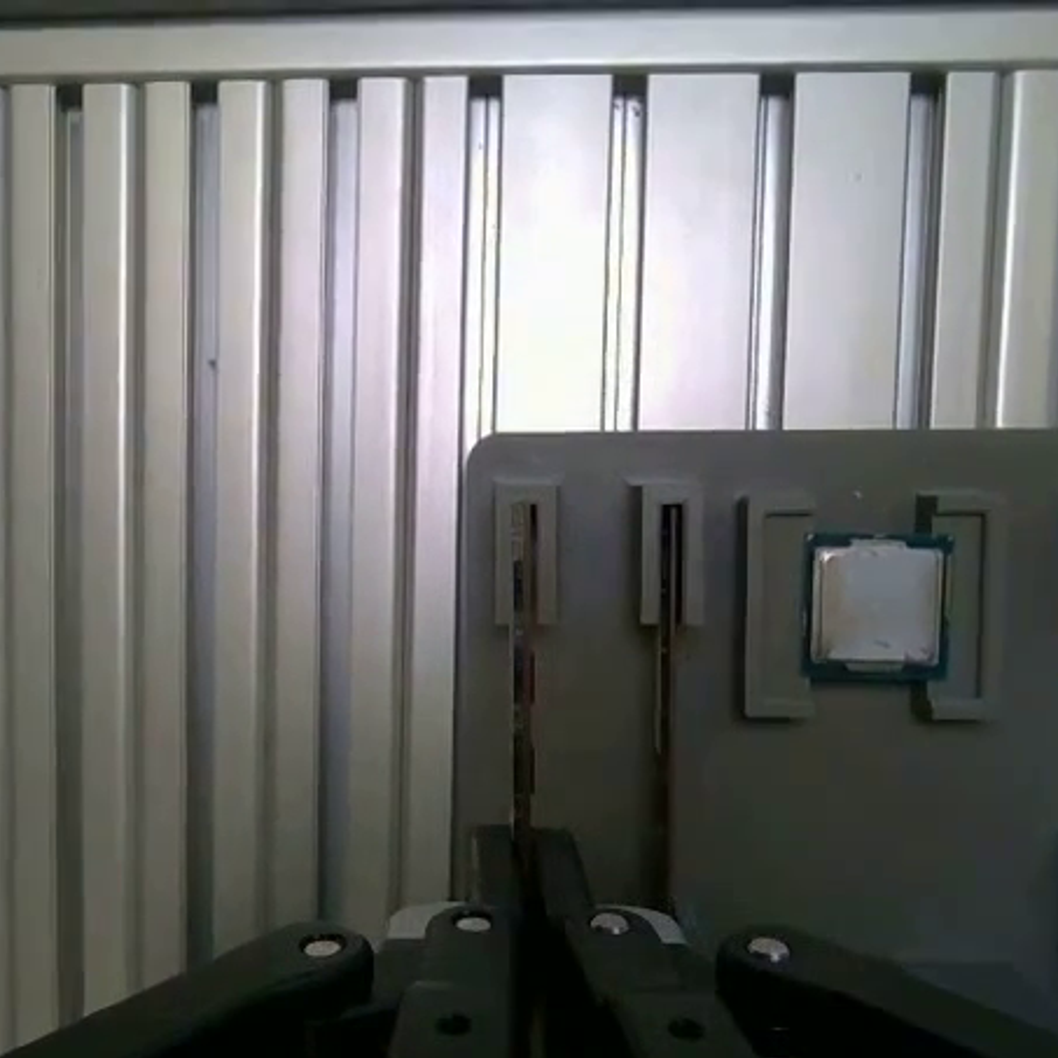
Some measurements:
<question>To sit in the horizontal centre of the image, should the square silver processor move right or left?
A) right
B) left</question>
<answer>B</answer>
<question>Is the square silver processor narrow enough for fingers limited to a 15 mm opening?
A) Yes
B) No</question>
<answer>B</answer>
